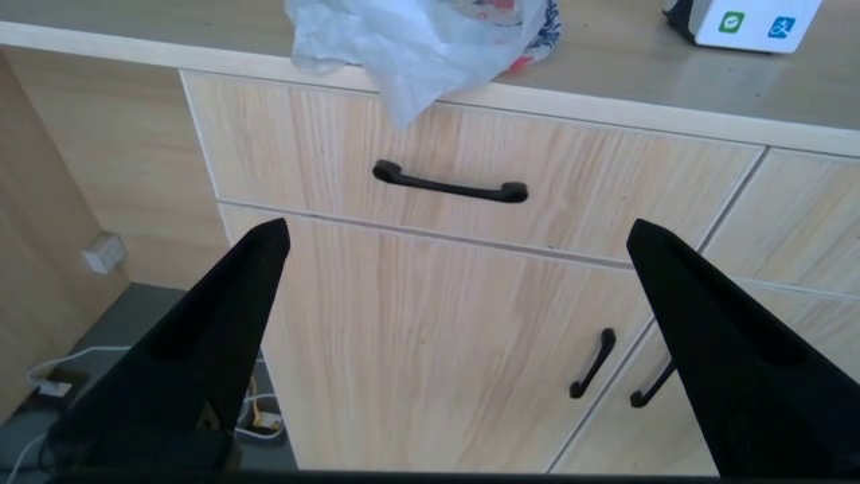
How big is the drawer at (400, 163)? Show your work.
Real size ≈ 43.2 cm
Edge pixels: (200, 135), (722, 208)
Size in pixels = √((722 − 200)² + (208 − 135)²) = 527 px
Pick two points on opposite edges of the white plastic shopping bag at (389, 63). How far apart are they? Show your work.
Real size ≈ 16.6 cm
Edge pixels: (293, 63), (528, 63)
Size in pixels = 528 − 293 = 235 px
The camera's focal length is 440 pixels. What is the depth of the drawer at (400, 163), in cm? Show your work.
Distance from the camera = focal length × real size / size in pixels = 440 × 43.2 / 527 = 36.1 cm
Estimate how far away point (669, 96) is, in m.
0.318
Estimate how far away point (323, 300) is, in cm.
50.0
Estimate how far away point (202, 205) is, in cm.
105.6
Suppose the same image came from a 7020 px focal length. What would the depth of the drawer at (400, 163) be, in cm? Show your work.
Distance from the camera = focal length × real size / size in pixels = 7020 × 43.2 / 527 = 575.5 cm
